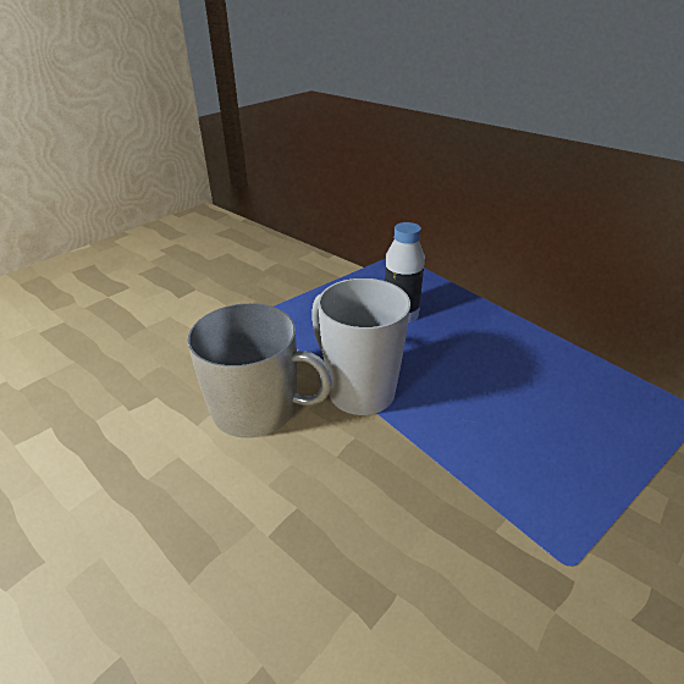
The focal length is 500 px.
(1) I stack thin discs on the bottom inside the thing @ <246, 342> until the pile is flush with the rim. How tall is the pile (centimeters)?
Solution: 9 centimeters
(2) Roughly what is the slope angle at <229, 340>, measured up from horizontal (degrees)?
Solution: 87°
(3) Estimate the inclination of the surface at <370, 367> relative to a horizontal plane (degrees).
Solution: 86°
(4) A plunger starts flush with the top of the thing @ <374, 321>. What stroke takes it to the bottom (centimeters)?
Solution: 11 centimeters
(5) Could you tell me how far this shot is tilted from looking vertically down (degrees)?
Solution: 52°
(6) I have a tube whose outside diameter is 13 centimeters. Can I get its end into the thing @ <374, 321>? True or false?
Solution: False
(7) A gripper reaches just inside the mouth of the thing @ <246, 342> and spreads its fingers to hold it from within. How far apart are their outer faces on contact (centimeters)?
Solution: 9 centimeters
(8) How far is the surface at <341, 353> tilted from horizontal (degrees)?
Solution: 87°
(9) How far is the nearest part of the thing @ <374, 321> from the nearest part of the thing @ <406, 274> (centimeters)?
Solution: 9 centimeters
